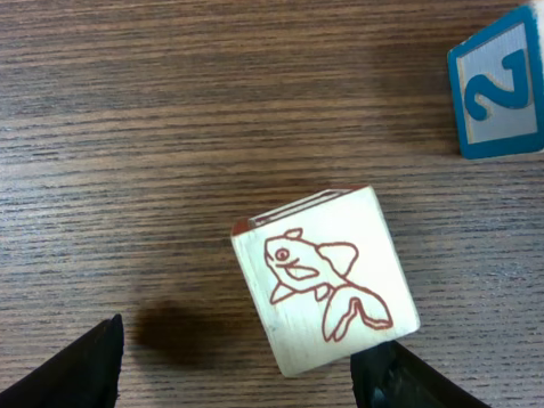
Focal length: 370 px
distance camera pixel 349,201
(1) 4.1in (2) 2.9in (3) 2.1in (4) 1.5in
(2)
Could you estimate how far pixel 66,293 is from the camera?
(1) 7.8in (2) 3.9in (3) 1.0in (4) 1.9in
(2)
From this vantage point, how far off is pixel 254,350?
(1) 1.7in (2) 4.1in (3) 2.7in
(2)
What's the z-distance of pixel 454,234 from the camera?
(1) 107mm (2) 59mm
(1)
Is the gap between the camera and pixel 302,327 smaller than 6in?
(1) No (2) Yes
(2)
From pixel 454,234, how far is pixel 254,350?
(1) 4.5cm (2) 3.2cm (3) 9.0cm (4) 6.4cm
(4)
